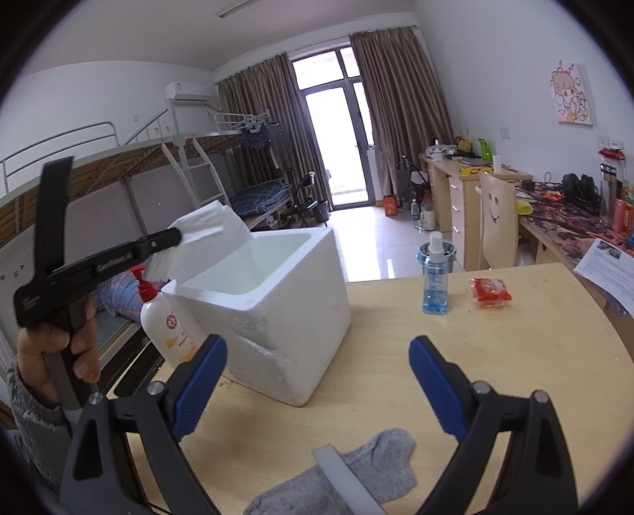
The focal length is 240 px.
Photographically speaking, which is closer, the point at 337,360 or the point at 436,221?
the point at 337,360

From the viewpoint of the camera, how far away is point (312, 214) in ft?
11.137

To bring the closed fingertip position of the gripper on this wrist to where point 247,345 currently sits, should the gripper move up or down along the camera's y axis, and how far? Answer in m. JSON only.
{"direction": "down", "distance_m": 0.036}

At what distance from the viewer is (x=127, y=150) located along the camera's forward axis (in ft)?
3.560

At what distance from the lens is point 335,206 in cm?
374.8

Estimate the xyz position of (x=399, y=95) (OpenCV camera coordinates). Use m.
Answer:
(1.105, -2.359, 2.515)

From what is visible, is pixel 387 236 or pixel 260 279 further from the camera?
pixel 387 236

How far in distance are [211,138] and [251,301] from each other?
2544 mm

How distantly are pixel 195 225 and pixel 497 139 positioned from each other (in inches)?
88.04

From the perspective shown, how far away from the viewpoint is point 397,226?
8.706ft

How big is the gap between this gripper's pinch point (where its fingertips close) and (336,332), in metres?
0.203

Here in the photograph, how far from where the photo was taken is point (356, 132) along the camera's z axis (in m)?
3.131

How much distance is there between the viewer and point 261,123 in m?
2.434

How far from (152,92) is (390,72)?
3.185 m

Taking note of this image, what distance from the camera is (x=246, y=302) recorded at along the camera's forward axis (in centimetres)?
19.7

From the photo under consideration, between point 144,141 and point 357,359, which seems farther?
point 144,141

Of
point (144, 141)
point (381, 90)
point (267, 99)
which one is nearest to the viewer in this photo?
point (144, 141)

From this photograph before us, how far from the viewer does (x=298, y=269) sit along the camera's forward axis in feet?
0.790

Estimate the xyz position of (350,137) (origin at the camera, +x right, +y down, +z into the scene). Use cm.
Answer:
(48.3, -198.2, 321.9)

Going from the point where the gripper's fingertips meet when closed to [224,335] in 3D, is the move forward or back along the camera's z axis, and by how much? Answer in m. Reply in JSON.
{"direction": "forward", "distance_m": 0.102}

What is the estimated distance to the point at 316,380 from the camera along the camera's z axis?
27.9 cm

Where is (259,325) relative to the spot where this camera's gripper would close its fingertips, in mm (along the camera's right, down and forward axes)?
(-50, 9, 67)

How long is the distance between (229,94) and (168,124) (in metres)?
1.351

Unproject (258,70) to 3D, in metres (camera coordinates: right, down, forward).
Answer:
(-0.919, -3.104, 2.737)

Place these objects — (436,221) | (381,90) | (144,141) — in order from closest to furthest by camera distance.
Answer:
(144,141), (436,221), (381,90)

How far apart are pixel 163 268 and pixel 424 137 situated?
350.0 cm

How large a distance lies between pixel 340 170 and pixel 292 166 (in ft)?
2.441
